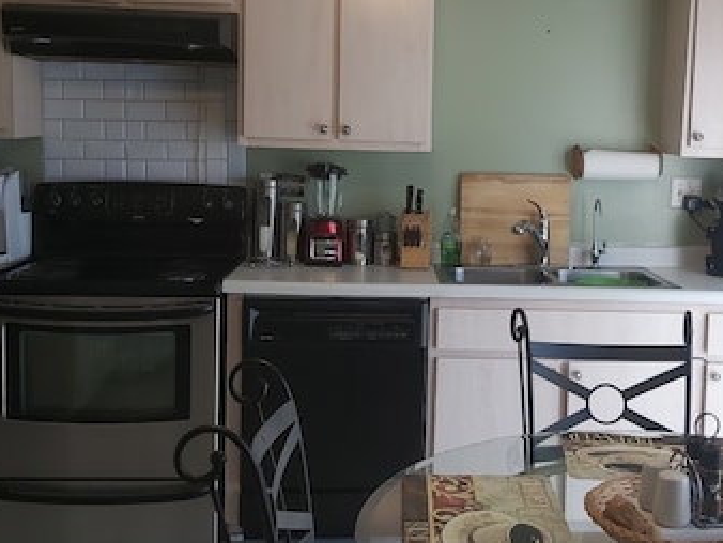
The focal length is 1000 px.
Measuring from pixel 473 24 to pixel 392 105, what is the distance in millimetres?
547

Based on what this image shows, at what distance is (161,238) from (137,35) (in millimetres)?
798

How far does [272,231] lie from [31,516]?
1.24 metres

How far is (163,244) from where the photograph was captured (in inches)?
150

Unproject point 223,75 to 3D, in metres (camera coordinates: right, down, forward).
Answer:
(-0.51, -0.73, 3.78)

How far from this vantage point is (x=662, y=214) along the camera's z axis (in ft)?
12.5

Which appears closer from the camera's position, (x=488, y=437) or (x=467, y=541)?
(x=467, y=541)

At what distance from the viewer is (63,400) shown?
337 centimetres

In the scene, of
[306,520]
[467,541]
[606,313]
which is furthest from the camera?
[606,313]

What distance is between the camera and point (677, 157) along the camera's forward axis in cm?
368

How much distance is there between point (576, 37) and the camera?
3.73m

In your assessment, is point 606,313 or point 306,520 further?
point 606,313

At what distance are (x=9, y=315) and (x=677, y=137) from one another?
2348 millimetres

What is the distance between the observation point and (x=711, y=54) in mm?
3407

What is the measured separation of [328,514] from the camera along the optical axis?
3.40 meters

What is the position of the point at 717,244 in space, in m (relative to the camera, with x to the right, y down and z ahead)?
(1.33, -0.10, 3.62)

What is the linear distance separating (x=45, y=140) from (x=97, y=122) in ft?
0.65

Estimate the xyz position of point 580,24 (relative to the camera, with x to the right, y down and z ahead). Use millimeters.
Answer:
(837, -946, 3724)

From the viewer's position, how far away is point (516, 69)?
3.76 metres

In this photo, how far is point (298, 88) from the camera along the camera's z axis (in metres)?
3.50

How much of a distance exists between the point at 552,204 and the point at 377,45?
36.1 inches

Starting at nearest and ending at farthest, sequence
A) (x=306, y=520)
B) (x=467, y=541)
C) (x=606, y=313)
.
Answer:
(x=467, y=541) < (x=306, y=520) < (x=606, y=313)

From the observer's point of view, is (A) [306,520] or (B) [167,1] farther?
(B) [167,1]
